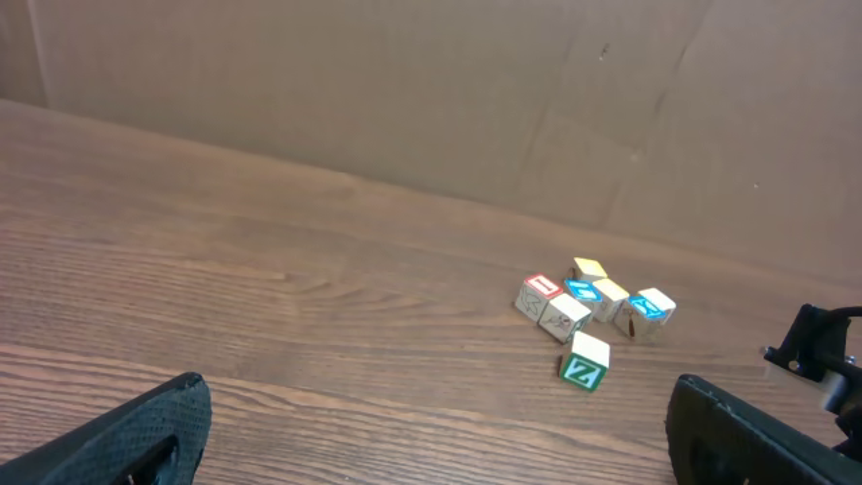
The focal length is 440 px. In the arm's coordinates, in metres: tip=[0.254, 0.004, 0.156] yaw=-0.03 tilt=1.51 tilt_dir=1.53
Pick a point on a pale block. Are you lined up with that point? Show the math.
Pale block: at (563, 318)
Spot straight below the gripper: below the picture
Error right in the picture ≈ 0.158 m
Error up in the picture ≈ 0.243 m
Picture right, in the arm's axes = (cos(yaw), sin(yaw)) = (cos(-0.03), sin(-0.03)) = (1.000, -0.030)
Picture up, in the arm's axes = (-sin(yaw), cos(yaw)) = (0.030, 1.000)
Move = error right * picture right + error up * picture up = 0.158 * (1.000, -0.030) + 0.243 * (0.030, 1.000) = (0.165, 0.238) m
Goal = tip + move = (0.254, 0.004) + (0.165, 0.238) = (0.419, 0.242) m
Distance to move = sqrt(0.165^2 + 0.238^2) = 0.290 m
Lined up (within 0.02 m)? 0.290 >= 0.02, so no
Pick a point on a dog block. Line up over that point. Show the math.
Dog block: at (585, 365)
Spot straight below the gripper: below the picture
Error right in the picture ≈ 0.161 m
Error up in the picture ≈ 0.188 m
Picture right, in the arm's axes = (cos(yaw), sin(yaw)) = (cos(-0.03), sin(-0.03)) = (1.000, -0.030)
Picture up, in the arm's axes = (-sin(yaw), cos(yaw)) = (0.030, 1.000)
Move = error right * picture right + error up * picture up = 0.161 * (1.000, -0.030) + 0.188 * (0.030, 1.000) = (0.167, 0.183) m
Goal = tip + move = (0.254, 0.004) + (0.167, 0.183) = (0.421, 0.187) m
Distance to move = sqrt(0.167^2 + 0.183^2) = 0.248 m
Lined up to begin with (within 0.02 m)? 0.248 >= 0.02, so no
